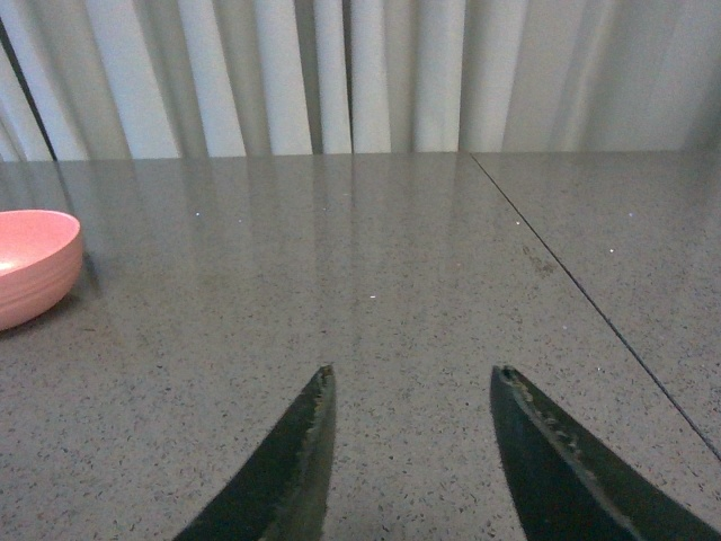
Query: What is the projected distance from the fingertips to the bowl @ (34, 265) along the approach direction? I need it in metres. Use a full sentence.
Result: The fingertips would come level with the bowl @ (34, 265) after a forward move of 0.183m.
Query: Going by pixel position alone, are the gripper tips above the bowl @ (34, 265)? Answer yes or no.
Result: No.
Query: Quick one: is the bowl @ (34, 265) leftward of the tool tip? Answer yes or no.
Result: yes
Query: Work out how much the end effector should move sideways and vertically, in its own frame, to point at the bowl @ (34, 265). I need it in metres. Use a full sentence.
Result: The sideways and vertical offset from the gripper's axis to the bowl @ (34, 265) is 0.226m to the left and 0.072m down.
